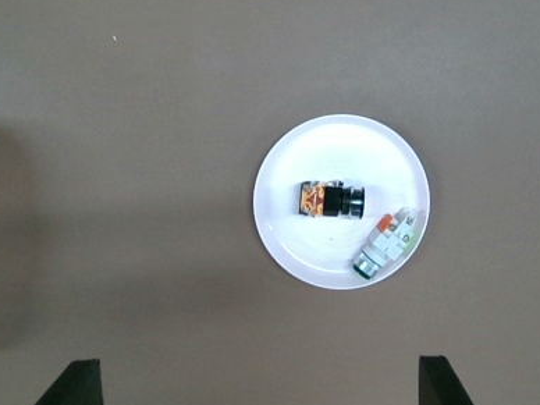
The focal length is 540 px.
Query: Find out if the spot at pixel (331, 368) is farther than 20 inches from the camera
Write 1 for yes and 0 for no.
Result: 1
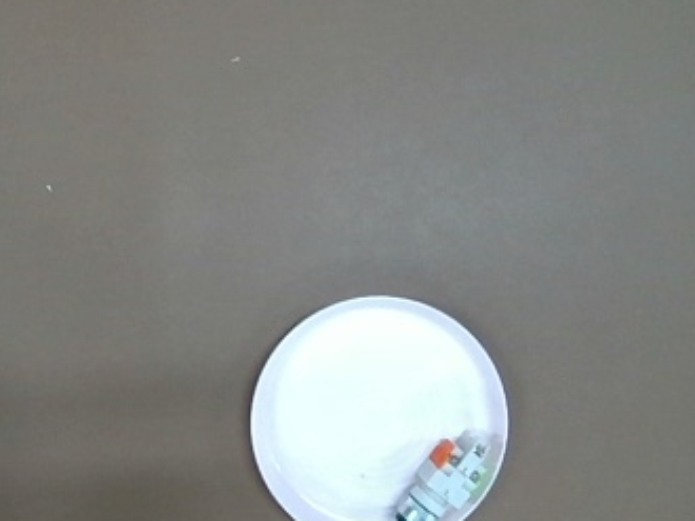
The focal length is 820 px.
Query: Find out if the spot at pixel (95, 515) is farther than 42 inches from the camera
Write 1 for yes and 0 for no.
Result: 0
